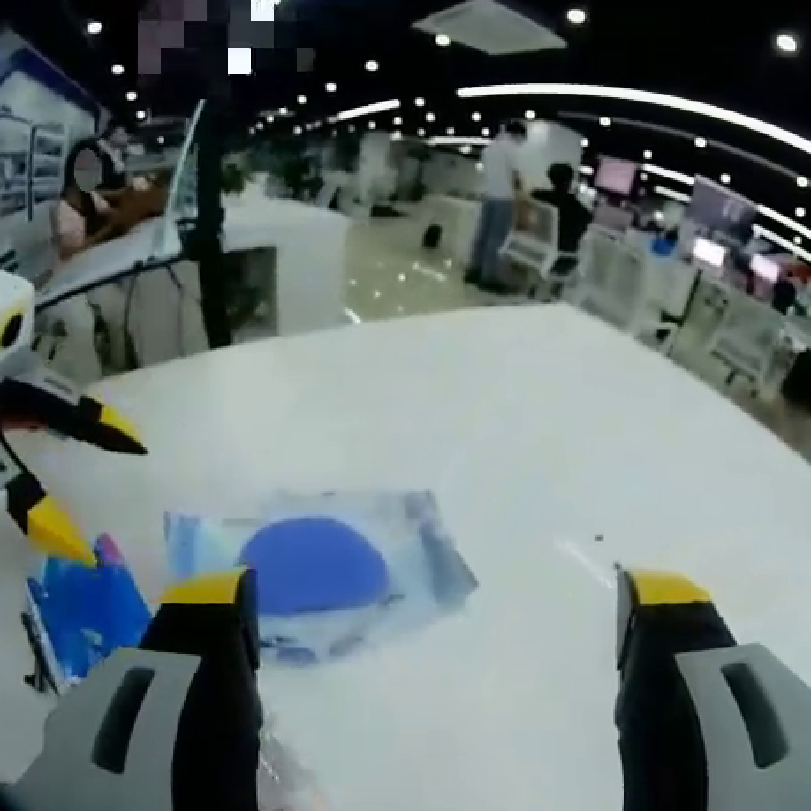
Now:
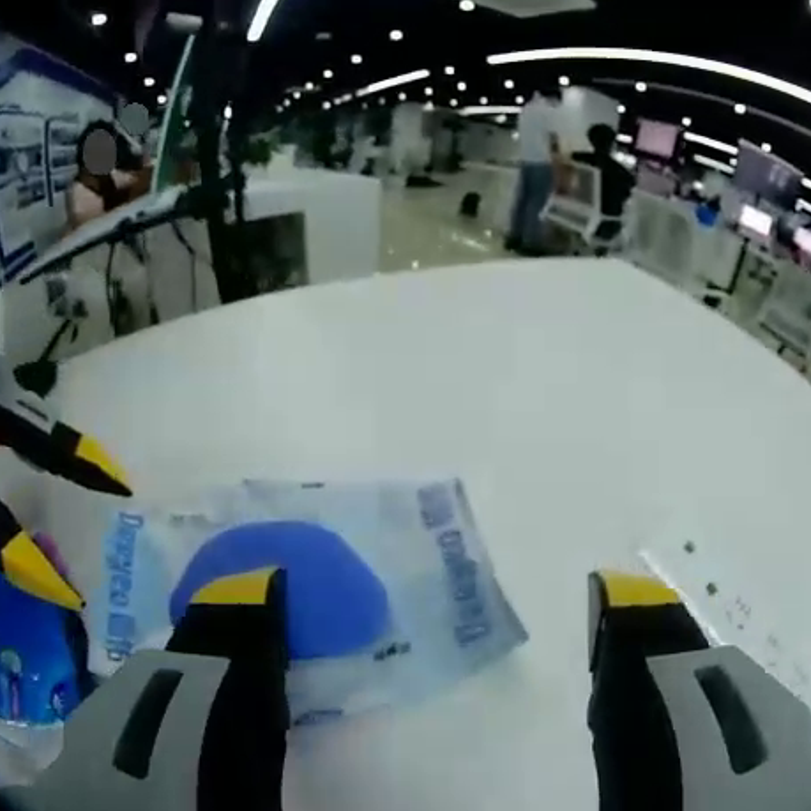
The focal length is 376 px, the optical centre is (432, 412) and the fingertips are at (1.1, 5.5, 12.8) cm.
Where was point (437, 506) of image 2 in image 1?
[416, 507]
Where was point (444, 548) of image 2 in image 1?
[422, 533]
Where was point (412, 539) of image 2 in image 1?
[400, 528]
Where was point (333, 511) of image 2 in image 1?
[343, 510]
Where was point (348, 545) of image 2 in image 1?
[358, 531]
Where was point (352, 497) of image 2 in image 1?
[356, 500]
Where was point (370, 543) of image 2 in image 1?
[372, 530]
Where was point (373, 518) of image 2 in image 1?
[372, 514]
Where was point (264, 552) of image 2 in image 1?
[294, 539]
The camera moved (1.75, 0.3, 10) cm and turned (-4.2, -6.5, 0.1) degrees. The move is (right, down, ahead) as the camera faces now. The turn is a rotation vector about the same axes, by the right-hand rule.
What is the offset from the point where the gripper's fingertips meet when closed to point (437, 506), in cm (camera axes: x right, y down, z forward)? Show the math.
Same point in image 1: (416, 507)
Lens distortion: small
Without the rotation = (416, 507) rotated by (4.2, 6.5, -0.1) degrees = (459, 478)
Shift in y = 478 - 506 = -28 px
Pixels from centre = 478 - 412 = 66 px
Depth = (focal length · move down - pixels from centre · move ahead) / shift = (376 · 0.3 - 66 · 10) / (-28) = (112.8 - 660) / (-28) = -547.2 / (-28) = 19.5 cm
Right of the camera = (x - centre x) · depth / focal length = (437 - 432) · 19.5 / 376 = 0.3 cm
Down from the camera = (y - centre y) · depth / focal length = (506 - 412) · 19.5 / 376 = 4.9 cm
Offset = (right, down, depth) - fingertips = (0.3, 4.9, 19.5) - (1.1, 5.5, 12.8) = (-0.8, -0.6, 6.7) cm
Between the fingers? no
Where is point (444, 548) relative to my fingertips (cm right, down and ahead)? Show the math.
Same point in image 1: (422, 533)
Lens distortion: small
Without the rotation = (422, 533) rotated by (4.2, 6.5, -0.1) degrees = (465, 504)
Shift in y = 504 - 548 = -44 px
Pixels from centre = 504 - 412 = 92 px
Depth = (focal length · move down - pixels from centre · move ahead) / shift = (376 · 0.3 - 92 · 10) / (-44) = (112.8 - 920) / (-44) = -807.2 / (-44) = 18.3 cm
Right of the camera ≈ 0.6 cm
Down from the camera ≈ 7.0 cm
Offset = (right, down, depth) - fingertips = (0.6, 7.0, 18.3) - (1.1, 5.5, 12.8) = (-0.5, 1.5, 5.5) cm
Between the fingers? no
